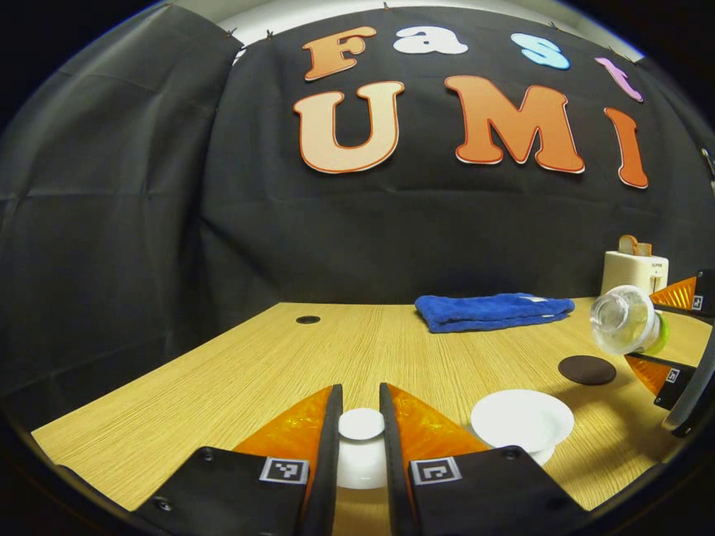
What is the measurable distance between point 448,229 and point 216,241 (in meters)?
0.704

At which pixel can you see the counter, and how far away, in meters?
(224,370), 0.358 meters

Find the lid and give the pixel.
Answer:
[361,427]

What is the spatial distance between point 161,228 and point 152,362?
0.386 m

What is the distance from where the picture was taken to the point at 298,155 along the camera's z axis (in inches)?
29.51

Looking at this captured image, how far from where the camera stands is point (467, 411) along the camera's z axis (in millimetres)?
258

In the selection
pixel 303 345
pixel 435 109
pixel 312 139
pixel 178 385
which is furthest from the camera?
pixel 312 139

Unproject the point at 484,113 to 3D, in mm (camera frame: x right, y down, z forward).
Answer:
(359, -510, 583)

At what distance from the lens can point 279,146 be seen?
758 mm

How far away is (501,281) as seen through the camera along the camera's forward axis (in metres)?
0.693

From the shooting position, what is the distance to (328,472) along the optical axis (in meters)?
0.063

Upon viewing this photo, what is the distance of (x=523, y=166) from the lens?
594 mm

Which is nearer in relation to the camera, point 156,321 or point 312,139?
point 156,321

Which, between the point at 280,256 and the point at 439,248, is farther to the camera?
the point at 280,256

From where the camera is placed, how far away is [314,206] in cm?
75.6

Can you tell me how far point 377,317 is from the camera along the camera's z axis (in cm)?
68.2

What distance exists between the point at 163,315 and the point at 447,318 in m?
0.689

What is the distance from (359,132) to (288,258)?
483 mm

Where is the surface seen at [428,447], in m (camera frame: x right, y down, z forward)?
(0.027, 0.077, 0.078)
